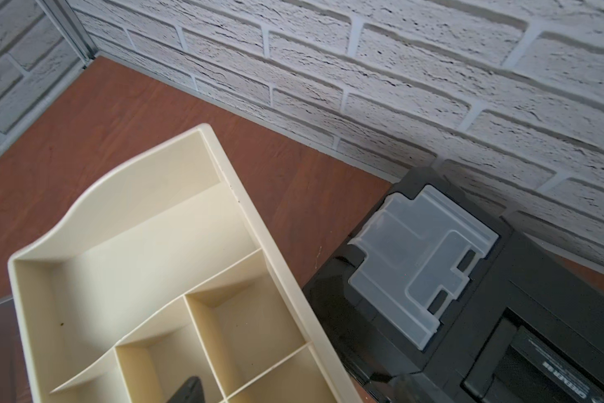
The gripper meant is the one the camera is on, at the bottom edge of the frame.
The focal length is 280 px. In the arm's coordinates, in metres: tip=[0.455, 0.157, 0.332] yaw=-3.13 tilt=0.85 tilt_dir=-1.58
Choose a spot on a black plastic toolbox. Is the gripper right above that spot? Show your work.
Black plastic toolbox: pixel (539, 333)
Spot straight below the gripper: (299, 365)
Error right in the image: about 0.195 m
Error up in the image: about 0.029 m
Image right, in the arm's axes = (cos(yaw), sin(yaw)) = (cos(-3.13), sin(-3.13)) = (-1.000, -0.012)
Image up, in the arm's axes = (-sin(yaw), cos(yaw)) = (0.012, -1.000)
Move = error right * image right + error up * image up = 0.195 * (-1.000, -0.012) + 0.029 * (0.012, -1.000) = (-0.195, -0.031) m
Target = tip + move = (0.455, 0.157) + (-0.195, -0.031) = (0.260, 0.126) m
Distance to move = sqrt((-0.195)^2 + (-0.031)^2) = 0.197 m
Lined up (within 0.02 m)? 0.197 >= 0.02, so no
